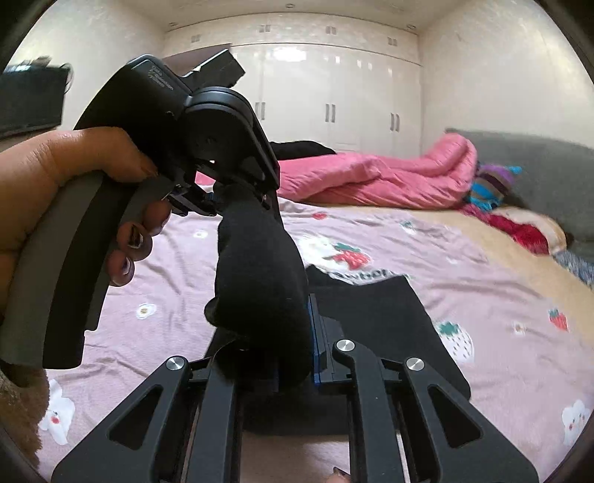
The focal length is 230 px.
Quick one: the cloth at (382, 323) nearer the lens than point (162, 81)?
no
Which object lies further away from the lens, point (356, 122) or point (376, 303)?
point (356, 122)
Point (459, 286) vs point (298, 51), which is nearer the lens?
point (459, 286)
